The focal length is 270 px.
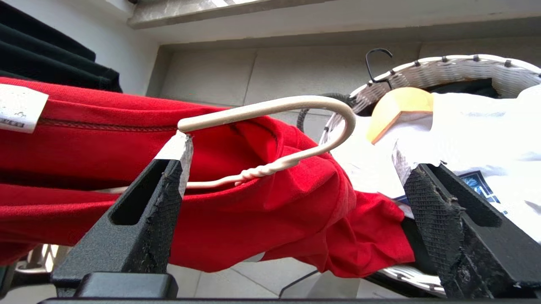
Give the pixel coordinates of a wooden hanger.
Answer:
[399, 109]

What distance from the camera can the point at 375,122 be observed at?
0.496 m

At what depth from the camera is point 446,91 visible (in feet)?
1.562

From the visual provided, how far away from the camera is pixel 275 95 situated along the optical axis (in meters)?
1.089

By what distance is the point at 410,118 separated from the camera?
0.468m

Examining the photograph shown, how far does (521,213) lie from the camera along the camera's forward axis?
13.25 inches

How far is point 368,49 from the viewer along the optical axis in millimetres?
894

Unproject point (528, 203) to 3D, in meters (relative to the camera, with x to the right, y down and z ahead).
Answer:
(0.323, 0.066, 0.337)

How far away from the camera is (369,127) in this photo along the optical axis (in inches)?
20.05

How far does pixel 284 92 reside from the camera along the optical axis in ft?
3.501
